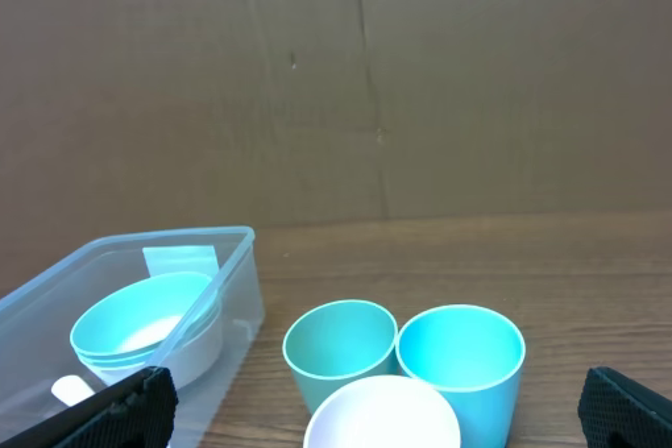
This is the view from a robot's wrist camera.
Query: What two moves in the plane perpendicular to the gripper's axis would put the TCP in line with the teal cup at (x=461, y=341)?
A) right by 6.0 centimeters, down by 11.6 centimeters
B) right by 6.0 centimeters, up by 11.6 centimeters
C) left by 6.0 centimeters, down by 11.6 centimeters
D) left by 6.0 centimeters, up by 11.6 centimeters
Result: A) right by 6.0 centimeters, down by 11.6 centimeters
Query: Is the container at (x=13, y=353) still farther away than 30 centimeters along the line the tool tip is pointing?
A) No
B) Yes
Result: A) No
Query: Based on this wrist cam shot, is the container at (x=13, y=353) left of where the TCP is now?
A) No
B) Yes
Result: B) Yes
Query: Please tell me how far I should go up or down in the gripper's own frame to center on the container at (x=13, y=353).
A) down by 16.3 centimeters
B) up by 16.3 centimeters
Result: A) down by 16.3 centimeters
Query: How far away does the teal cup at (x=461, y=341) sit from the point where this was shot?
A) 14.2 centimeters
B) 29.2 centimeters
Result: B) 29.2 centimeters
